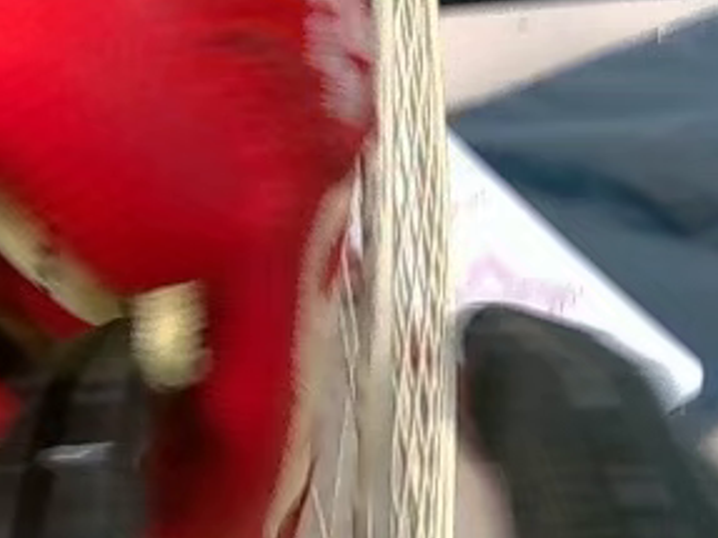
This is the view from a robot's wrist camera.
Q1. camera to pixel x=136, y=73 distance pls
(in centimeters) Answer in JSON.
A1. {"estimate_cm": 8.1}

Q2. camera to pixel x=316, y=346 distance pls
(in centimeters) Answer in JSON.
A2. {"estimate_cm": 10.0}

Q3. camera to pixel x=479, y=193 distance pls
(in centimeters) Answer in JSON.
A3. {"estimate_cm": 35.1}

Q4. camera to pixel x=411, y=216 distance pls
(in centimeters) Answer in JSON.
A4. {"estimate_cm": 14.4}

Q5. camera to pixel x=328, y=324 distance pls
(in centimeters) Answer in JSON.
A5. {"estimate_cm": 10.3}

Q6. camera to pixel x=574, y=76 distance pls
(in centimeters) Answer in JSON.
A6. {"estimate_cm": 40.9}

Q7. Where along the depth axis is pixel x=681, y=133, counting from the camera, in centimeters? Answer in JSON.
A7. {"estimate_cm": 37.3}

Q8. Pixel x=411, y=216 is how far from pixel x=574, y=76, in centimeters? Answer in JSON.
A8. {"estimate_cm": 28.5}

